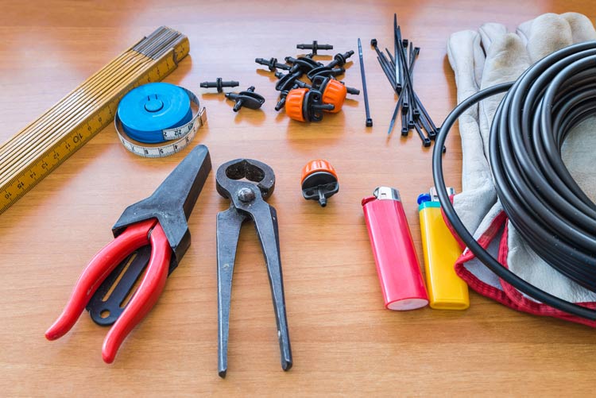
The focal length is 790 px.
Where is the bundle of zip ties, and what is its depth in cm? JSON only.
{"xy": [405, 87], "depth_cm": 57.5}
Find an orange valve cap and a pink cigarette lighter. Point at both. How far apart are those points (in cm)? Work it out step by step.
Orange valve cap: pixel (319, 181), depth: about 49.3 cm
Pink cigarette lighter: pixel (394, 250), depth: about 46.5 cm
Gap in the image plane: about 6.0 cm
Depth gap = 49.3 - 46.5 = 2.8 cm
Straight-line distance = sqrt(gap in the image plane^2 + depth gap^2) = sqrt(6.0^2 + 2.8^2) = 6.6 cm
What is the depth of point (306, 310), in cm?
45.3
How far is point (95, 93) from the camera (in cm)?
54.6
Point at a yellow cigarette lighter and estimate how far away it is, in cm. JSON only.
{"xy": [440, 256], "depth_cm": 46.8}
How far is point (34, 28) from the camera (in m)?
0.62
